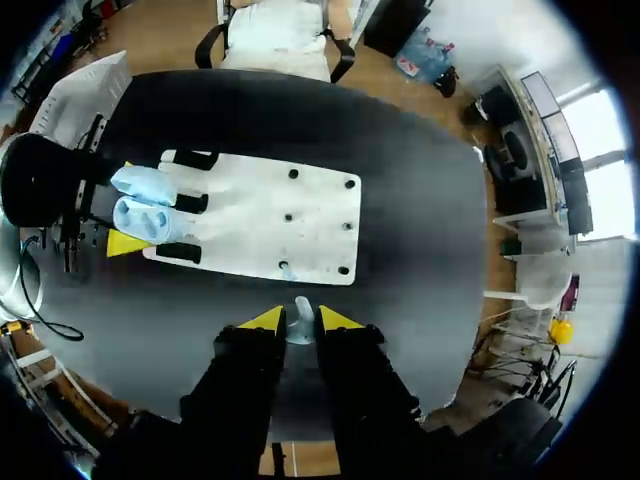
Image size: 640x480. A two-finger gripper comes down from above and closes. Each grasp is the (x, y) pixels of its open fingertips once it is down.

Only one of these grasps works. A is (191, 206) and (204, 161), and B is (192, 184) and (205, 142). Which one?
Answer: B

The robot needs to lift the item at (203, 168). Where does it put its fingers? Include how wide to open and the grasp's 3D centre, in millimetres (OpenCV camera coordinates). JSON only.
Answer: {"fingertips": [[195, 177], [201, 148]], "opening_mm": 43, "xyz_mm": [-148, -95, 246]}

